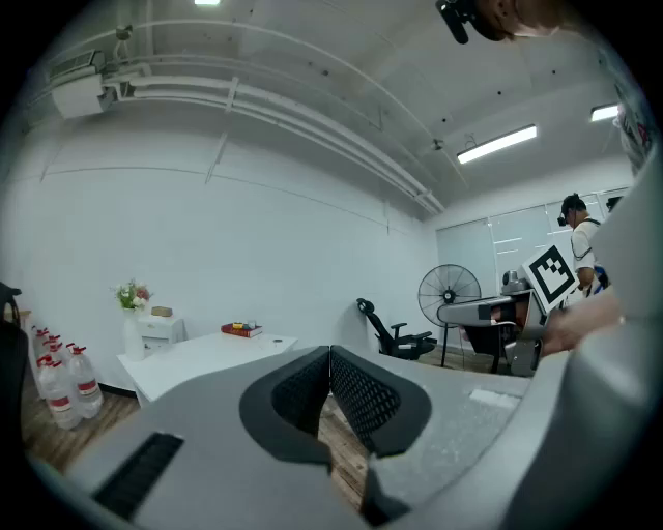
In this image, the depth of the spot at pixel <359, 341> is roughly 2017 mm.
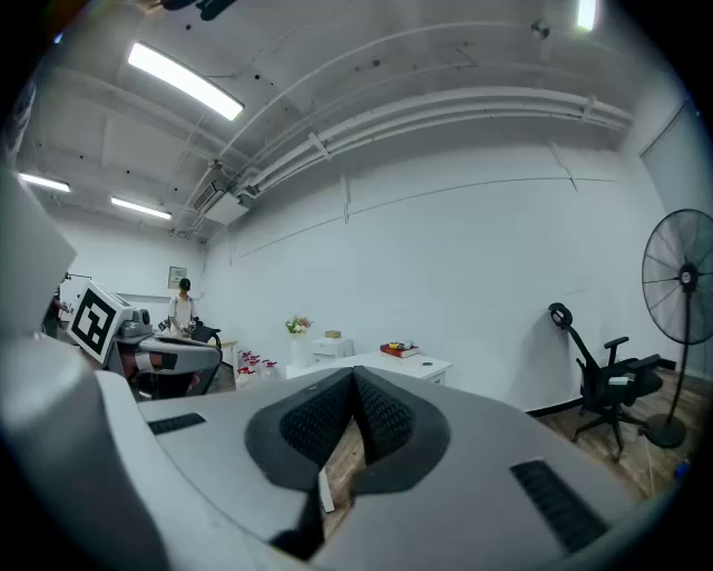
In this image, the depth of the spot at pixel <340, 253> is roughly 1921 mm.
